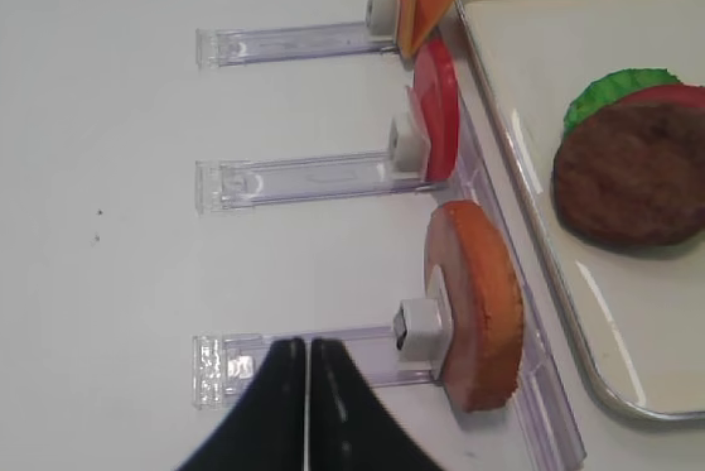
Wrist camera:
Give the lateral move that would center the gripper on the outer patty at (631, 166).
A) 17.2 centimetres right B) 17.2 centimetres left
A
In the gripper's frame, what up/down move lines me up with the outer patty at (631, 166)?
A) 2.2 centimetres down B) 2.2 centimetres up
A
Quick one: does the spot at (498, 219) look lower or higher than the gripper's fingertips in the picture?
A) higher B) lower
A
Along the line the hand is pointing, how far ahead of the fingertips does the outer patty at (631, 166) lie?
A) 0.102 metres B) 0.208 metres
B
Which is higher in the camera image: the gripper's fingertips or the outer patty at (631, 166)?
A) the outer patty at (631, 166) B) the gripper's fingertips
A
